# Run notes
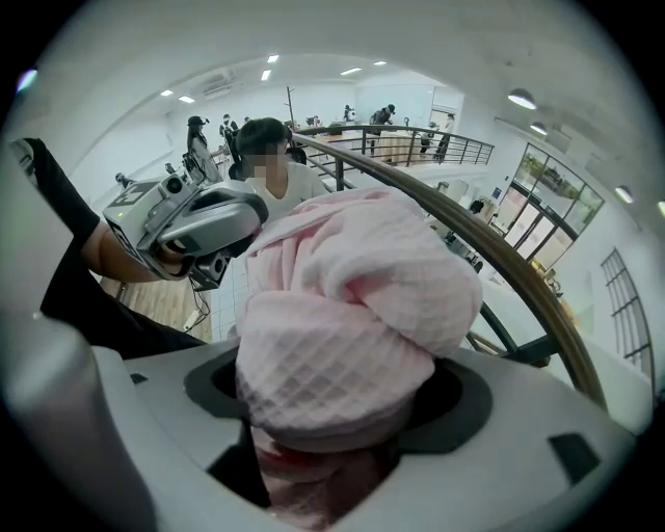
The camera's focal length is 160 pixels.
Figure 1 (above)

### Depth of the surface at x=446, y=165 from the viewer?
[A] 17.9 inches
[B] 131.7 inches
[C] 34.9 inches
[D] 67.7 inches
B

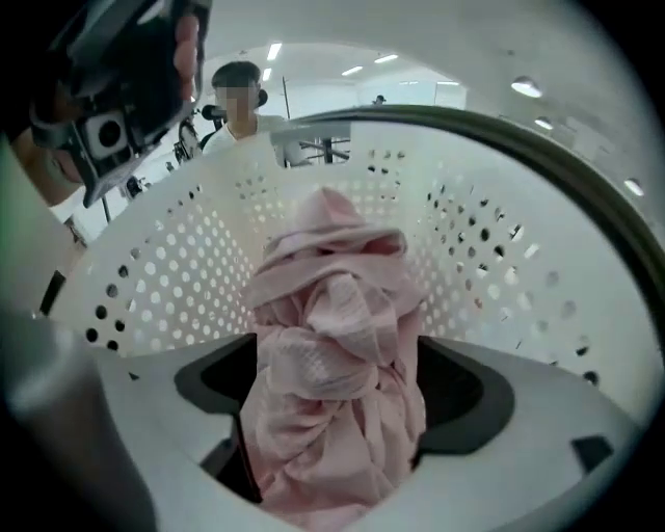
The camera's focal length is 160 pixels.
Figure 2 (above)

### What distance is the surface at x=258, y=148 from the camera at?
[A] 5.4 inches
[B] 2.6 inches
A

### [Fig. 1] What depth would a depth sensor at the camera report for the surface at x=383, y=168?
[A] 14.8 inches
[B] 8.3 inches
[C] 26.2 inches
C

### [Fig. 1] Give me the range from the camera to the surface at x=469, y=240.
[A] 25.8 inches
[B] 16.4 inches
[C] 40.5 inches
B

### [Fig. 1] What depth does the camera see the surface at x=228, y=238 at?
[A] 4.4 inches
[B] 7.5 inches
A

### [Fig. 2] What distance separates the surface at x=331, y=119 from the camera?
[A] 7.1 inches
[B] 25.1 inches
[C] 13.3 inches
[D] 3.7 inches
B

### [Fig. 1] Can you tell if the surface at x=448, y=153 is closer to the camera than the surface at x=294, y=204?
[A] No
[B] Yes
A

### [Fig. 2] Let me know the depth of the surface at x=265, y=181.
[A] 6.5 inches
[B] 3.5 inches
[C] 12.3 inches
A

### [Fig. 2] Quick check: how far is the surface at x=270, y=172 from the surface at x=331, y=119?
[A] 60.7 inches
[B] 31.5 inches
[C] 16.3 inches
B

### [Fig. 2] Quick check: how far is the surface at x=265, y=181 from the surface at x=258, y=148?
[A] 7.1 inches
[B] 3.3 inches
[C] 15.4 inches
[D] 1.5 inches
D

